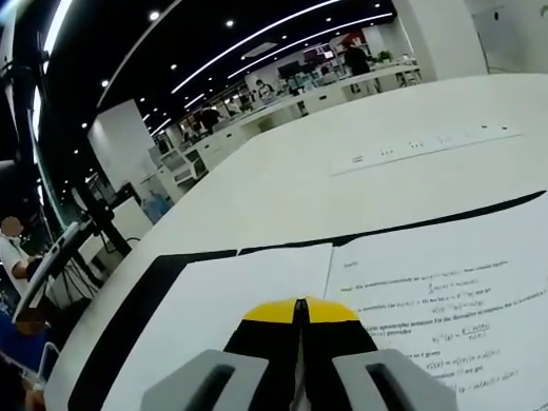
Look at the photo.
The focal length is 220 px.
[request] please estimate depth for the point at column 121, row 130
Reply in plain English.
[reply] From the viewpoint of this photo, the point at column 121, row 130 is 363.3 cm away.
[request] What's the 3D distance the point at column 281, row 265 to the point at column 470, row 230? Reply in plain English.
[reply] The 3D distance between the point at column 281, row 265 and the point at column 470, row 230 comes to 14.1 cm.
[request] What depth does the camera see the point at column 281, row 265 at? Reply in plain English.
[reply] Looking through the camera, the point at column 281, row 265 is about 17.1 cm away.
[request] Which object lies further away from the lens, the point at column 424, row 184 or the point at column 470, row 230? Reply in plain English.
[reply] Of the pair the point at column 424, row 184 and the point at column 470, row 230, the one farther out is the point at column 424, row 184.
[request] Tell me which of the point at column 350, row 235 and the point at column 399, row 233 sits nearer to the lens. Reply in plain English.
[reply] Out of the point at column 350, row 235 and the point at column 399, row 233, closest to the camera is the point at column 399, row 233.
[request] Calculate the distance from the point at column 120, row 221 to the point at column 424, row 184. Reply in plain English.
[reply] In the real scene, the point at column 120, row 221 and the point at column 424, row 184 are separated by 205.7 cm, point to point.
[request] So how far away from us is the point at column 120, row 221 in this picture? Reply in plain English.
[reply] The point at column 120, row 221 sits 159.9 cm from the camera.
